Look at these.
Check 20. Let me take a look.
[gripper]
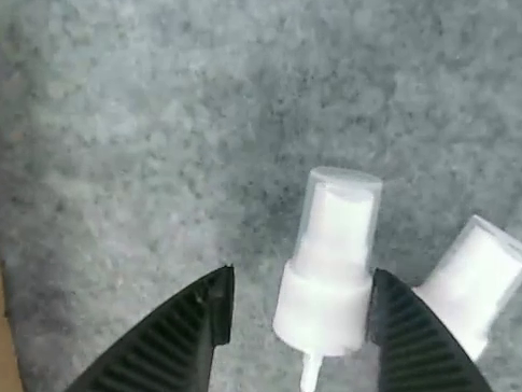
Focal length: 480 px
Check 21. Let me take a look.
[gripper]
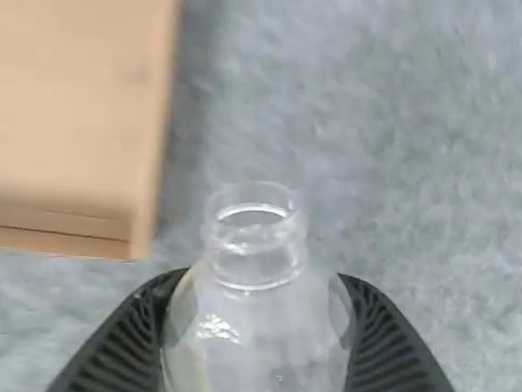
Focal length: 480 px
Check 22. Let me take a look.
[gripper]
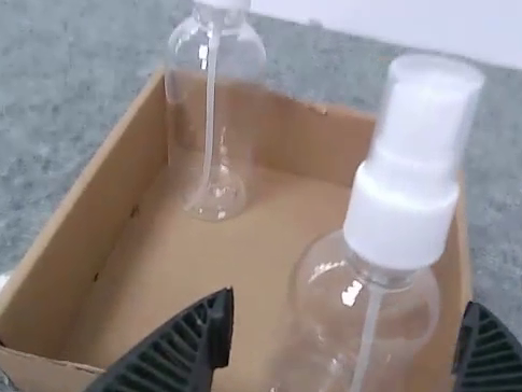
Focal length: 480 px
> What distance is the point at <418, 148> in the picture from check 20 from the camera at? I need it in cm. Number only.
11.9
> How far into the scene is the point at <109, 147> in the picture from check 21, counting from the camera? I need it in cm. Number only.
27.7
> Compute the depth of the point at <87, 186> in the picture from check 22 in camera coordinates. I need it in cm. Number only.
23.7
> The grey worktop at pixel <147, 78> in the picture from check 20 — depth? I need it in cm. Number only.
11.9
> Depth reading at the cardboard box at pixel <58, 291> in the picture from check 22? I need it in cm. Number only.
22.6
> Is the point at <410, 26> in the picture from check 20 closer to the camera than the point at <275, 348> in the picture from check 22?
yes
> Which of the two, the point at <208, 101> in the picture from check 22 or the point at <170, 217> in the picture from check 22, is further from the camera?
point at <170, 217> in the picture from check 22
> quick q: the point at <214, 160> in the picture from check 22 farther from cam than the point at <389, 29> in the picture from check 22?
no
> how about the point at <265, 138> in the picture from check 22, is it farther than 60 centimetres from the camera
no
